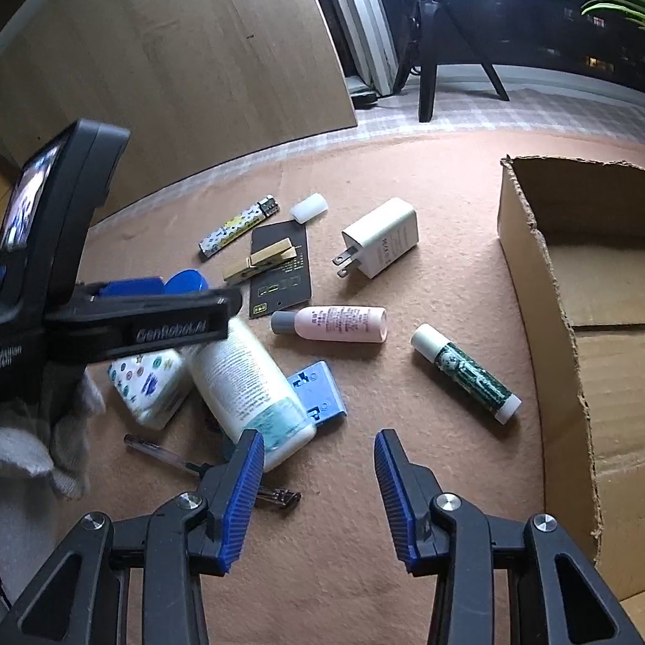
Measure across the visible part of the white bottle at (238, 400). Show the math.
Physical size ≈ 4.4 cm
Edges: (215, 416), (282, 373)
Size in the image = √((282 − 215)² + (416 − 373)²) = 80 px
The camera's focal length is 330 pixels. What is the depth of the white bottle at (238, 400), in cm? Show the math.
Distance = focal length × physical size / size in the image = 330 × 4.4 / 80 = 18.2 cm
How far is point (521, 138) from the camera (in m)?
0.245
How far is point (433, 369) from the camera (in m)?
0.182
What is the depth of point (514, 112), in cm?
27.4
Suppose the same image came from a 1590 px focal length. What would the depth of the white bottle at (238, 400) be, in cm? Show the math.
Distance = focal length × physical size / size in the image = 1590 × 4.4 / 80 = 87.5 cm
